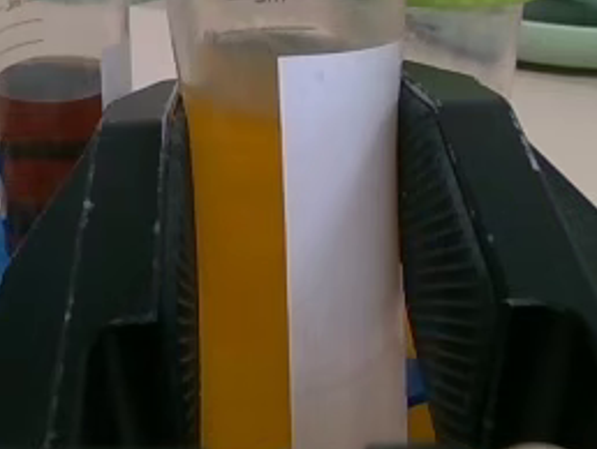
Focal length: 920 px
Looking through the camera, the yellow tube near (267, 126) is about 9 cm away.
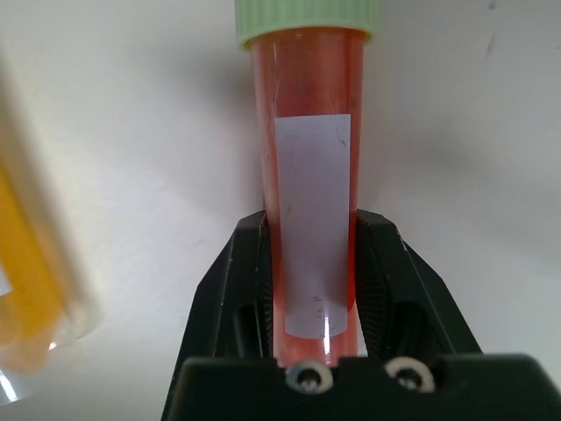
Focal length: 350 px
Looking through the camera, the red tube near (311, 219) is about 8 cm away.
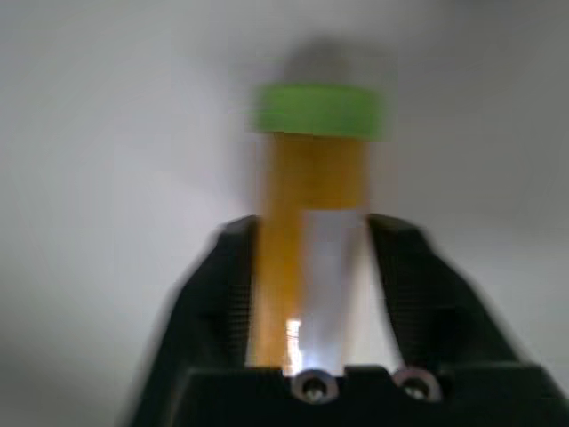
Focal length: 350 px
Looking through the camera, the surface at (531, 206) is about 11 cm away.
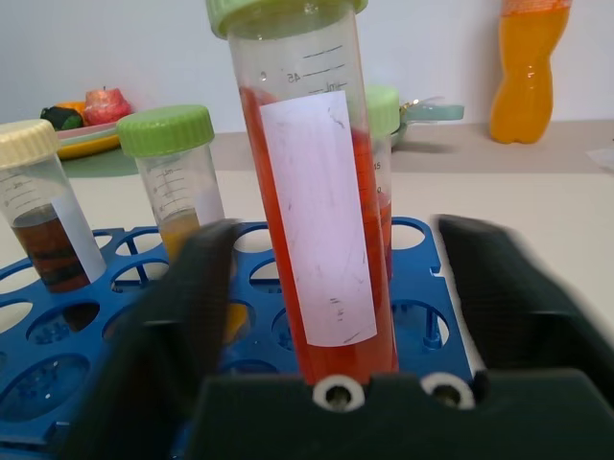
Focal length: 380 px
Looking through the camera, the surface at (286, 175) is about 8 cm away.
